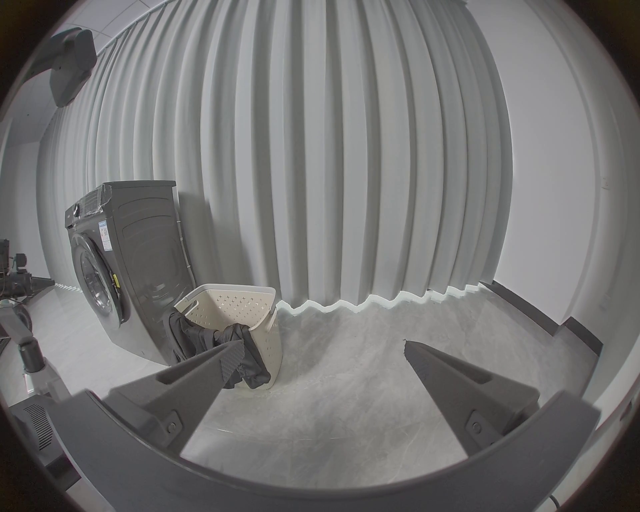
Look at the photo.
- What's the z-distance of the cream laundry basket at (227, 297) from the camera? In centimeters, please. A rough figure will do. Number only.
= 70
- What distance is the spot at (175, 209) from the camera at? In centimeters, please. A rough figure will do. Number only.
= 71
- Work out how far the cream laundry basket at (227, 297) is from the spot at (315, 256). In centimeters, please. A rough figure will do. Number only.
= 52
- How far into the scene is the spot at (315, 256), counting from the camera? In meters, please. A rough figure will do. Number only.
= 1.00
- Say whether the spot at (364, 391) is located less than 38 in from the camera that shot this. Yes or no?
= Yes
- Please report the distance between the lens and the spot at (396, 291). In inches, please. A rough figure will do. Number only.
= 43
